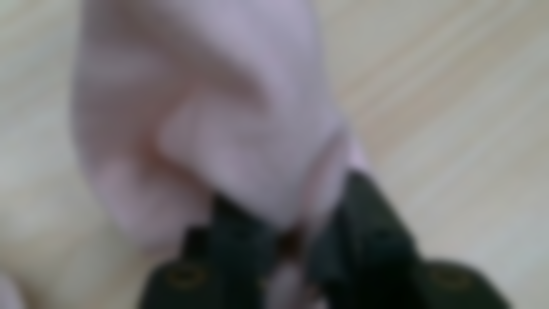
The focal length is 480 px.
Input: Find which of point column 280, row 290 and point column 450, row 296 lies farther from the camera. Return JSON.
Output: {"estimate": "point column 280, row 290"}
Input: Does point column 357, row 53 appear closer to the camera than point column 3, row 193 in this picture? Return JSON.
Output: {"estimate": false}
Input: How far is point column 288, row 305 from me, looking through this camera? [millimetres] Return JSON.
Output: {"estimate_mm": 93}
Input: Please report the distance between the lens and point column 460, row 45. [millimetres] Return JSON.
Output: {"estimate_mm": 144}
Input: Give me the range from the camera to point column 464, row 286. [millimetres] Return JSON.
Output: {"estimate_mm": 70}
